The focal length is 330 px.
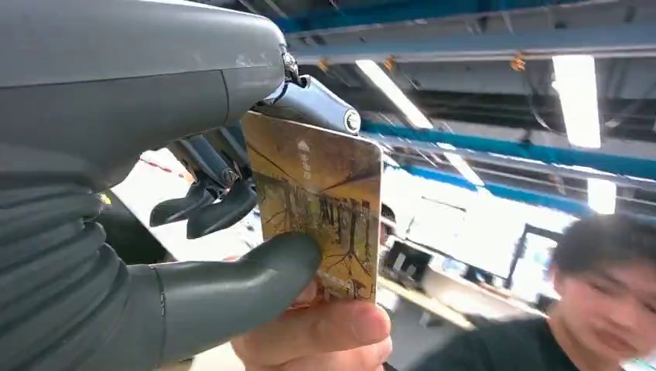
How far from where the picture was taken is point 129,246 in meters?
0.637
